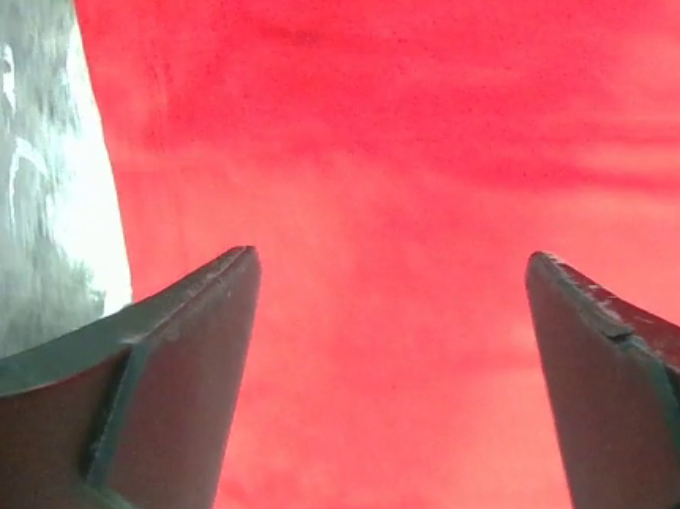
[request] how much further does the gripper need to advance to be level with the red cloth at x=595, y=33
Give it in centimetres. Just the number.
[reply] 12.8
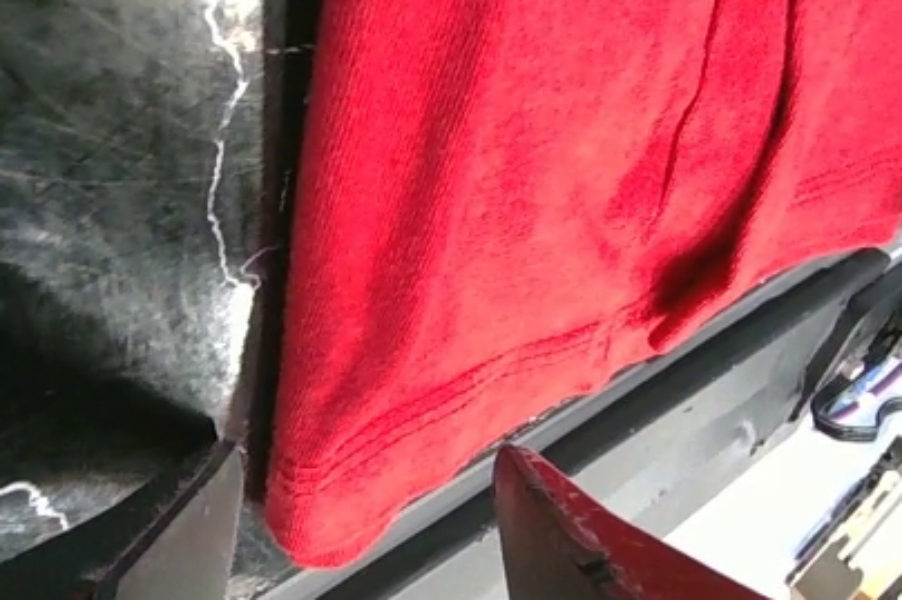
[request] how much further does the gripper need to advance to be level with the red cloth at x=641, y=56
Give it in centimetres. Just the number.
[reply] 5.1
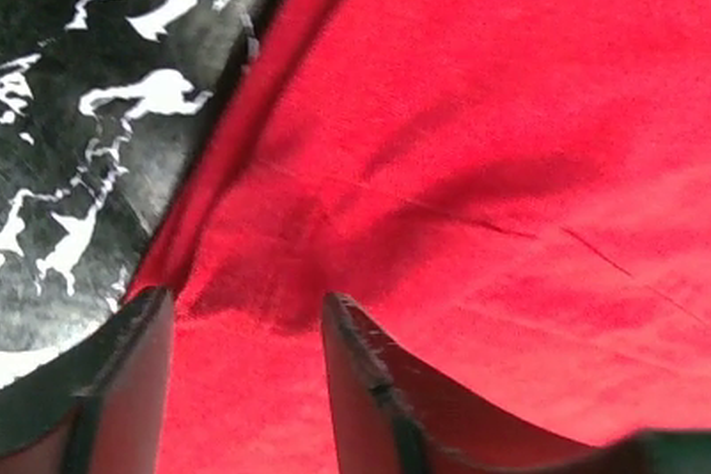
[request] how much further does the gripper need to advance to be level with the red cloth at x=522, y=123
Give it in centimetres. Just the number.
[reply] 3.6
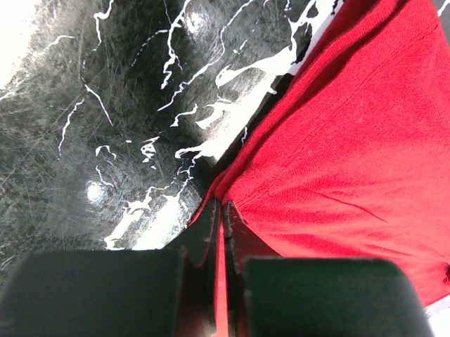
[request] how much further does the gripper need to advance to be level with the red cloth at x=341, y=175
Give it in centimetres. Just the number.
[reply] 1.8
